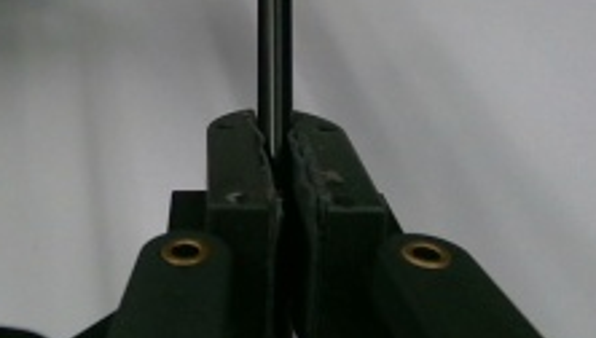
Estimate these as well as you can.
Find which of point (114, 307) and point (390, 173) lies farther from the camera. point (390, 173)
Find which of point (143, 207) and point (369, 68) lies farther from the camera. point (369, 68)
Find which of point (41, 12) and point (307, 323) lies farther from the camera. point (41, 12)
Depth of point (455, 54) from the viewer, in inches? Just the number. 11.1
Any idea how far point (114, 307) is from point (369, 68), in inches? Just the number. 6.1
